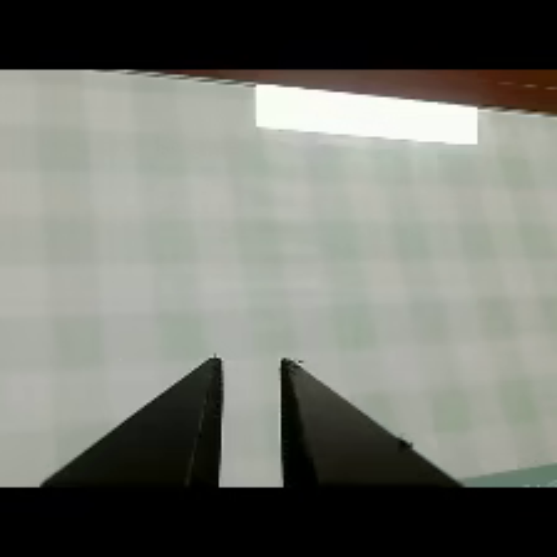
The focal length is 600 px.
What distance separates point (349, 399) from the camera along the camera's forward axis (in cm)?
49.2

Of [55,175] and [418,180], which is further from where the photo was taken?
[418,180]

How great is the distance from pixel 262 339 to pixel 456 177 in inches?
11.01

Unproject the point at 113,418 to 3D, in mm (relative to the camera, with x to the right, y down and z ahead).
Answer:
(-105, 94, 428)

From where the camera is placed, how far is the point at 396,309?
535mm

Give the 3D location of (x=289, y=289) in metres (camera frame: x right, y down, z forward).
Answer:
(0.025, 0.001, 0.507)

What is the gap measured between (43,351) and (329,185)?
0.951 ft

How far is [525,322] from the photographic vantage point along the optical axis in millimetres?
580

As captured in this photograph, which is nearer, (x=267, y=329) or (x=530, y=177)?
(x=267, y=329)

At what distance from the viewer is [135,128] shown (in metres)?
0.507

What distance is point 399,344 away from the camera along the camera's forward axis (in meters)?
0.524

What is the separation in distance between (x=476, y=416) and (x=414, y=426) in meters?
0.065

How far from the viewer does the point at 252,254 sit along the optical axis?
50.6cm

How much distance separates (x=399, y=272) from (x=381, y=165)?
0.110 m

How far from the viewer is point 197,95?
53.7cm

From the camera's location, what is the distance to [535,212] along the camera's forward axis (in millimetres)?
630

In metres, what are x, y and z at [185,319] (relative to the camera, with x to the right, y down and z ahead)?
(-0.058, 0.025, 0.468)

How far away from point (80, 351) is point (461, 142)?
1.435 feet

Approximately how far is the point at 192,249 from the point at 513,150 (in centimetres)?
38.4

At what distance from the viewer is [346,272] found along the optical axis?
1.742 feet

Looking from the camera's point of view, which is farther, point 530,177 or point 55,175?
point 530,177
